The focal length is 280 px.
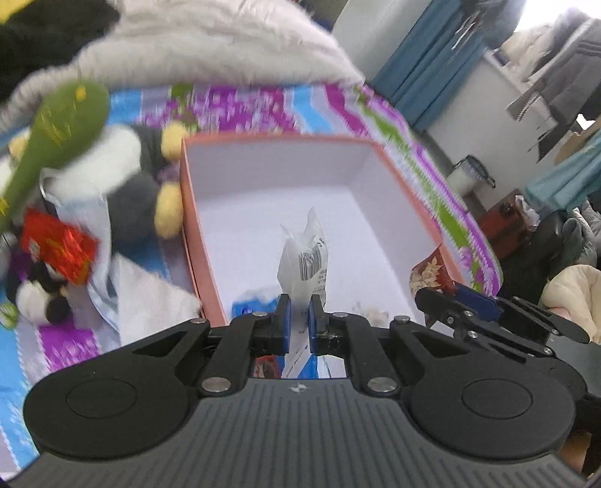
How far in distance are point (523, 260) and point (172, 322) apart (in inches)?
63.72

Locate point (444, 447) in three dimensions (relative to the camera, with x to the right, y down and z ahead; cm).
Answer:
(2.8, 4.1, 3.7)

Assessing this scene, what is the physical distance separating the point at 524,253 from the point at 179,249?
5.351 ft

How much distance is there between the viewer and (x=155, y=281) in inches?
10.66

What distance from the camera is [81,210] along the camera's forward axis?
214mm

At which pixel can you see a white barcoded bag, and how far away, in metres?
[306, 258], 0.138 metres

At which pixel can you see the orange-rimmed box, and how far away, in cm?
(300, 180), 45.0 cm

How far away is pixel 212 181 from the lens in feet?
1.200

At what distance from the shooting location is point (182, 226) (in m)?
0.317

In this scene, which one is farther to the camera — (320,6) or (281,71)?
(320,6)

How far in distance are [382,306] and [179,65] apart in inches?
21.71

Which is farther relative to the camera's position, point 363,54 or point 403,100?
point 403,100

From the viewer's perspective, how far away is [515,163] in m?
1.570

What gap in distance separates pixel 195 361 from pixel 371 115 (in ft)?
2.547

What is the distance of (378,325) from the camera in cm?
35.4

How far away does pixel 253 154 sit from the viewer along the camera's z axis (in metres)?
0.358

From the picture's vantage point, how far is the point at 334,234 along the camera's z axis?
44.7 centimetres

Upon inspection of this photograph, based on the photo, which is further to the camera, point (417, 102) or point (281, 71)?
point (417, 102)

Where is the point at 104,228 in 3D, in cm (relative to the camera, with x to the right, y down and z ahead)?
(-18.6, -0.7, 22.1)
